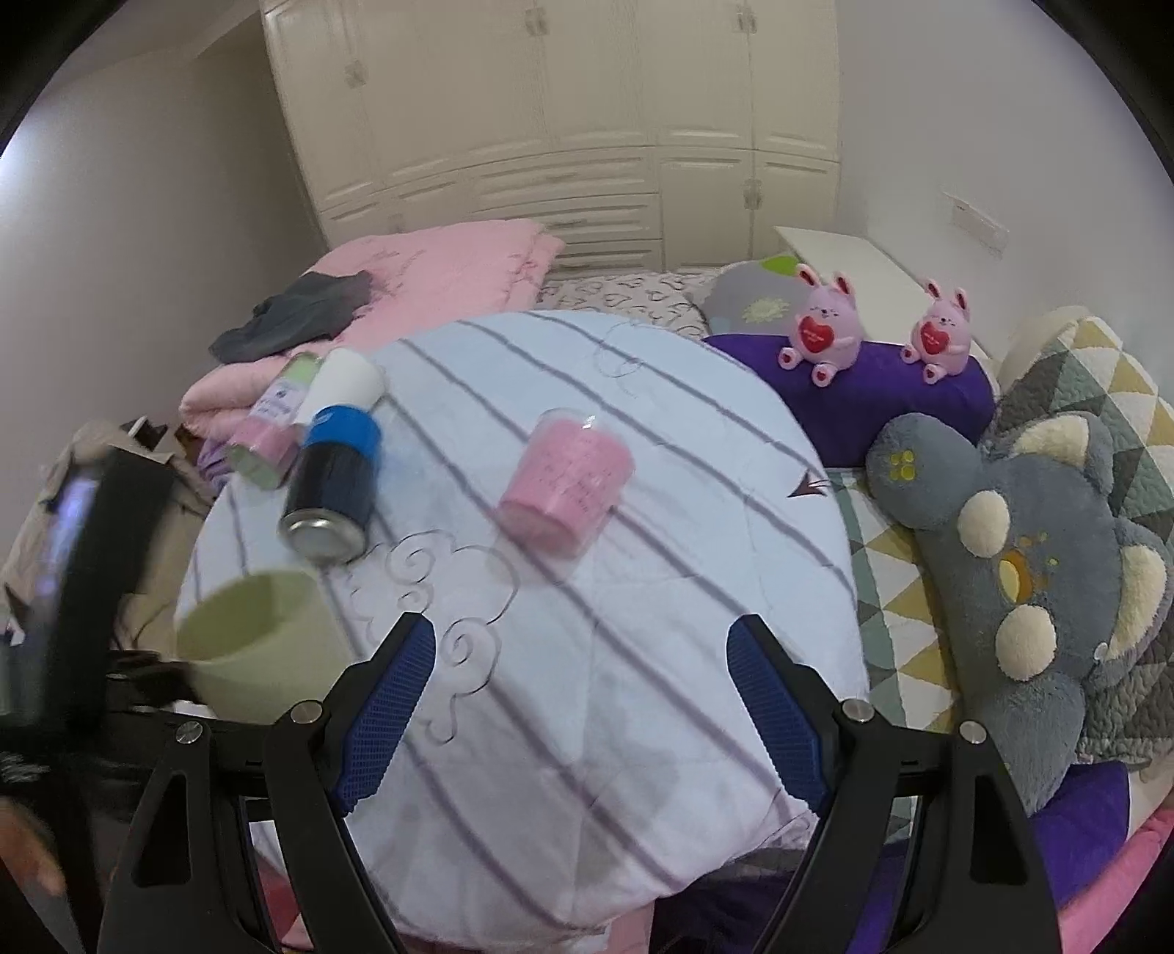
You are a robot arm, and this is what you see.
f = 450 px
**Question:** The pink cup at [572, 472] — real length? Report lengths in millimetres. Tell me briefly.
**Answer:** 82 mm end to end.

**Question:** How wide does the pink cup at [572, 472] measure? Report lengths in millimetres. Tell me briefly.
**Answer:** Around 58 mm, I'd say.

**Question:** In this picture, how far from the camera is the pink cup at [572, 472]? Report lengths in millimetres. Tell me briefly.
**Answer:** Roughly 249 mm.

